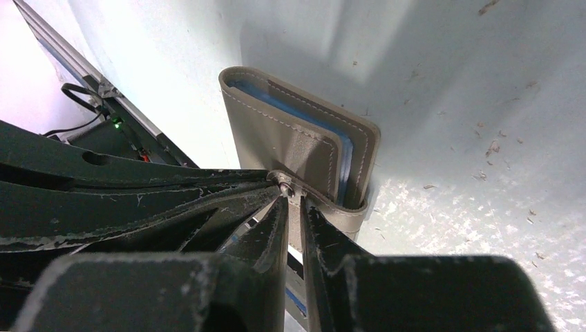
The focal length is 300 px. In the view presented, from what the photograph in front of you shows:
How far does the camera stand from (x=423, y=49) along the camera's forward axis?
85mm

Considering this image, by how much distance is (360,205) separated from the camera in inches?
5.43

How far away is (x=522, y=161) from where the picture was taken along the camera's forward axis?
0.083 m

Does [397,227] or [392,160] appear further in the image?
[397,227]

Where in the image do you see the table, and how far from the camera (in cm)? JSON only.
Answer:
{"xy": [442, 83], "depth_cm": 8.6}

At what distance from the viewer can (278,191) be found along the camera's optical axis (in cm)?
15.3

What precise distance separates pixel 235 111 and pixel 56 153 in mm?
69

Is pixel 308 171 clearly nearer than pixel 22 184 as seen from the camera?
No

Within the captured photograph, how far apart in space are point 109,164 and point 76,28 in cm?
28.8

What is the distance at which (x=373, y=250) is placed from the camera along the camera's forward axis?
0.528 ft

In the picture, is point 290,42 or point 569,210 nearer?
point 569,210

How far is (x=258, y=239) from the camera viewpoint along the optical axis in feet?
0.295

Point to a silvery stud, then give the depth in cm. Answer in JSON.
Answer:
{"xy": [285, 185], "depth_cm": 14.6}

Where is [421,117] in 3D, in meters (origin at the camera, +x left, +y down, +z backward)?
(-0.041, -0.016, -0.097)

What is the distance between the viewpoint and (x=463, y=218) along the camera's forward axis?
10.8 centimetres

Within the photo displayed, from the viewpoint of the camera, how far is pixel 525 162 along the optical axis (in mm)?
83

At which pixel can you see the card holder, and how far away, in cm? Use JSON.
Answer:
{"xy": [276, 131], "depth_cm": 12.8}

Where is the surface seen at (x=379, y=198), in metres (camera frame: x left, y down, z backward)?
(-0.038, 0.014, -0.134)

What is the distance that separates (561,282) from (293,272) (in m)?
0.200

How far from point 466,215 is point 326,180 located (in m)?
0.054
